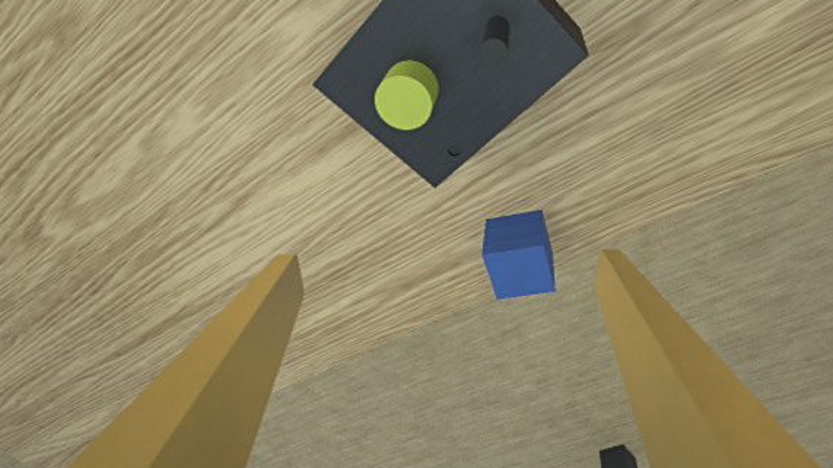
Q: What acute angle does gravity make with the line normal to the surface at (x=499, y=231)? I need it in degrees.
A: 90 deg
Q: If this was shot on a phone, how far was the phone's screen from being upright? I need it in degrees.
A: 51 deg
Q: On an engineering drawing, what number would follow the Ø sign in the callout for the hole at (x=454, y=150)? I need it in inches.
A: 0.4 inches
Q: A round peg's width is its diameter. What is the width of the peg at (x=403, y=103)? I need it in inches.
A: 1.4 inches
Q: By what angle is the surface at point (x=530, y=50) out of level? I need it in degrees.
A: 0 deg
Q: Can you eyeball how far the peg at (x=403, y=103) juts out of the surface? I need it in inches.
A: 1.1 inches
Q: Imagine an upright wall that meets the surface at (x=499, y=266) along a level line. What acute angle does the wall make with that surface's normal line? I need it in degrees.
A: 0 deg
